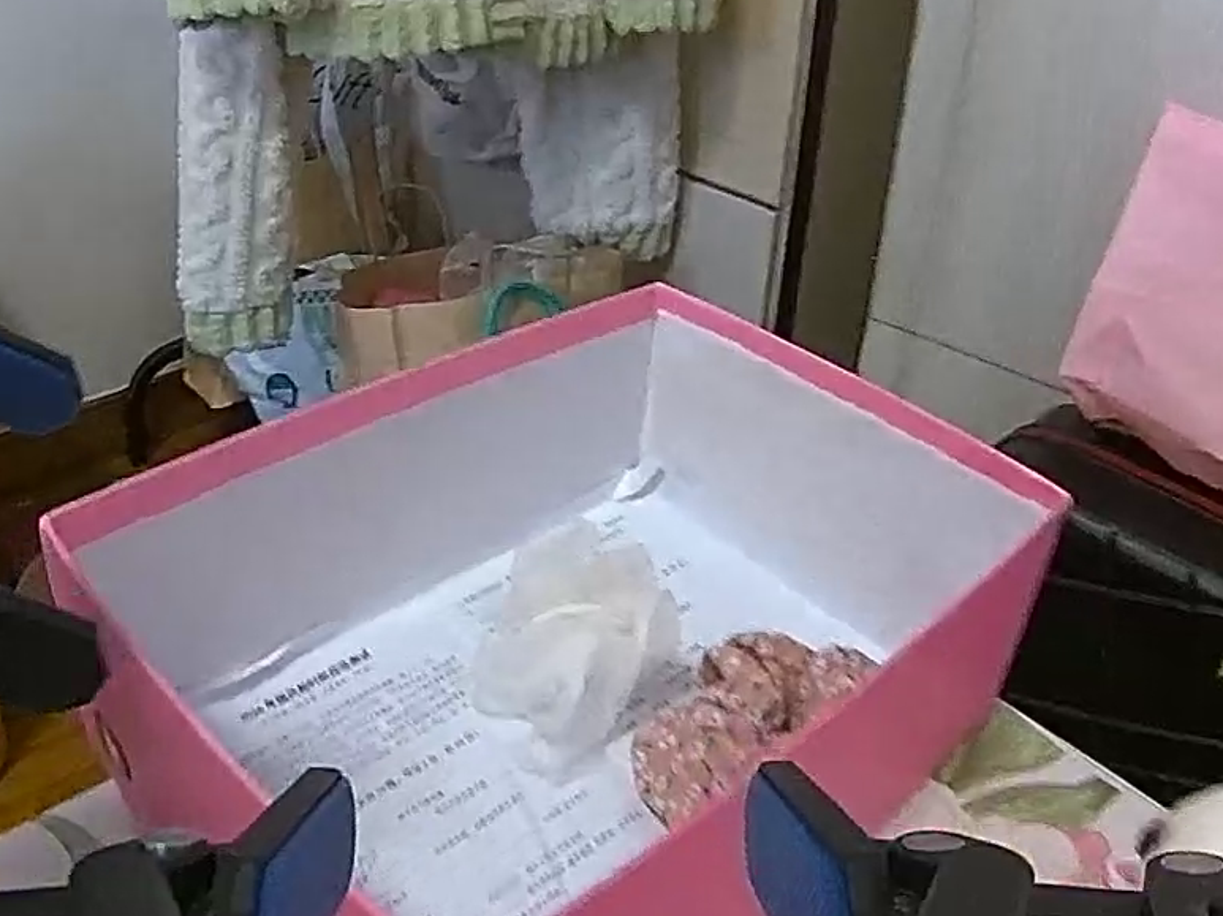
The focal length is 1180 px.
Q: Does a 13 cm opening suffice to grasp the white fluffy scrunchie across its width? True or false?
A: True.
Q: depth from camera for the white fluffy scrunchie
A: Roughly 42.1 cm from the viewpoint.
